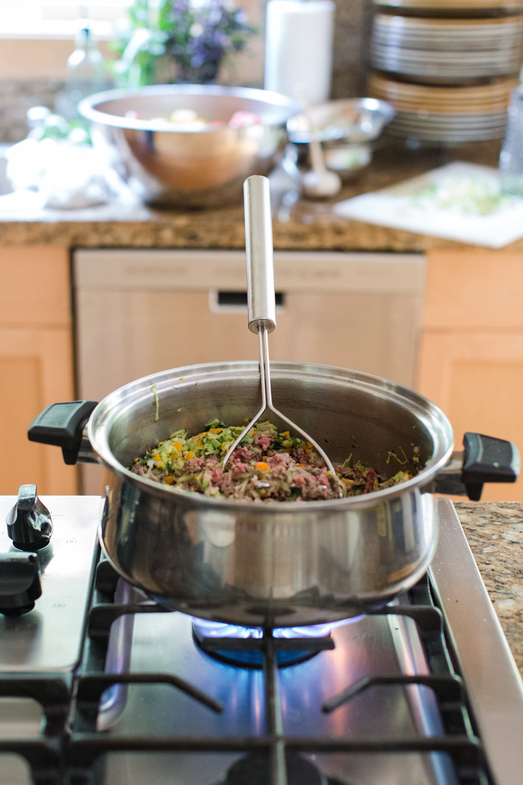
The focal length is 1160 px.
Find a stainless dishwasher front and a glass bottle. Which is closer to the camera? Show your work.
Stainless dishwasher front: pixel (215, 315), depth ~ 194.4 cm
Glass bottle: pixel (85, 67), depth ~ 223.1 cm
Comparison: 194.4 < 223.1
Closer to the camera: stainless dishwasher front
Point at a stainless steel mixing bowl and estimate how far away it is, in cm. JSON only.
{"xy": [190, 151], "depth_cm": 185.9}
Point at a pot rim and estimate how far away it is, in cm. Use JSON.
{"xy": [278, 370], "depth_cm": 111.1}
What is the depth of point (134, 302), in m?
1.929
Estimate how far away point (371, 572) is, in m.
0.948
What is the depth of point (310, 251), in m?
1.914
